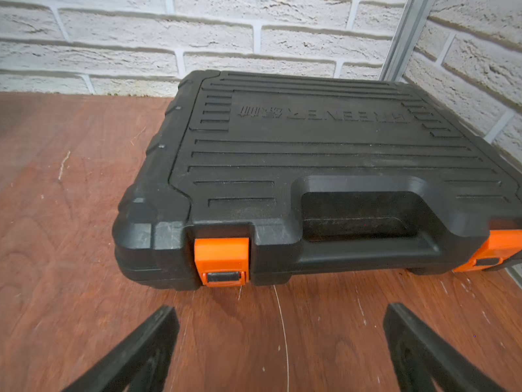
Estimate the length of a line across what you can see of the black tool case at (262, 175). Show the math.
True size ≈ 33.7 cm
Opposite edges: (131, 184), (505, 160)
Size in the image = √((505 − 131)² + (184 − 160)²) = 375 px
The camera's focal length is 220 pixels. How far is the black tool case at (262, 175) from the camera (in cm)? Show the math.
Depth = focal length × true size / size in the image = 220 × 33.7 / 375 = 19.8 cm
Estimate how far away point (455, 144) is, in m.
0.23
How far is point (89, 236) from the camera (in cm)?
21.1
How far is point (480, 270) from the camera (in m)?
0.23
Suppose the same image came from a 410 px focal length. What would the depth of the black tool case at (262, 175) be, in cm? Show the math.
Depth = focal length × true size / size in the image = 410 × 33.7 / 375 = 36.8 cm
